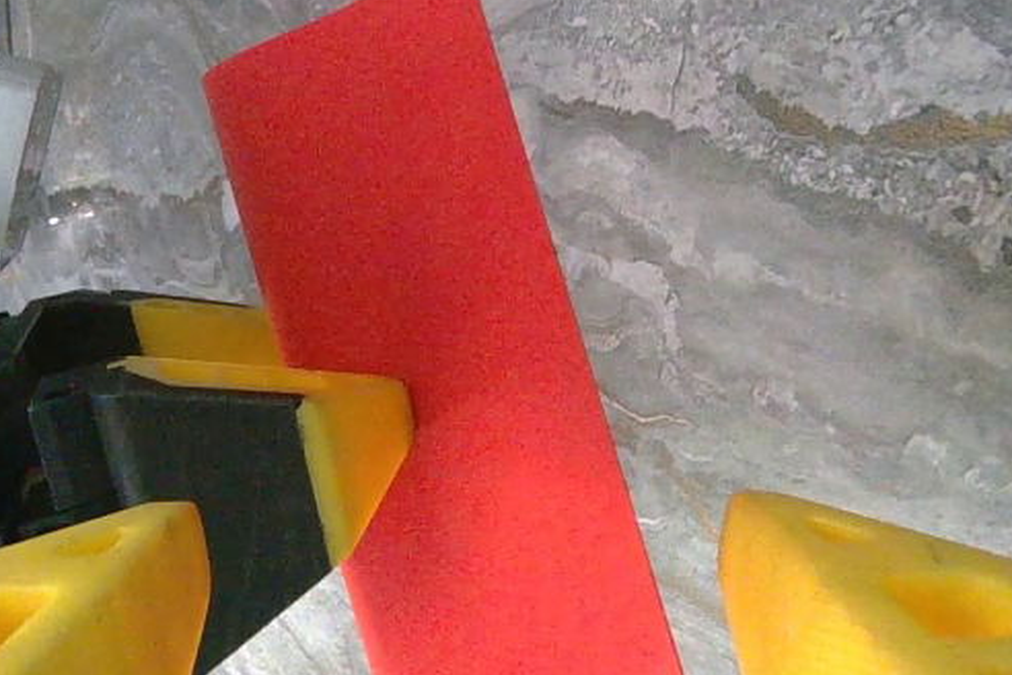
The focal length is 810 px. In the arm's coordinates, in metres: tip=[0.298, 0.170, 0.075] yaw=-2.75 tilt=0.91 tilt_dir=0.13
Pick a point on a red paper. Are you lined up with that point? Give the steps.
Red paper: at (500, 579)
Spot straight below the gripper: (752, 388)
Error right in the image ≈ -0.054 m
Error up in the image ≈ -0.063 m
Image right, in the arm's axes = (cos(yaw), sin(yaw)) = (cos(-2.75), sin(-2.75)) = (-0.924, -0.382)
Image up, in the arm's axes = (-sin(yaw), cos(yaw)) = (0.382, -0.924)
Move = error right × image right + error up × image up = -0.054 × (-0.924, -0.382) + (-0.063) × (0.382, -0.924) = (0.026, 0.079) m
Target = tip + move = (0.298, 0.170) + (0.026, 0.079) = (0.324, 0.249) m
Length of the move = √(0.026² + 0.079²) = 0.083 m
Lined up (within 0.02 m)? 0.083 ≥ 0.02, so no
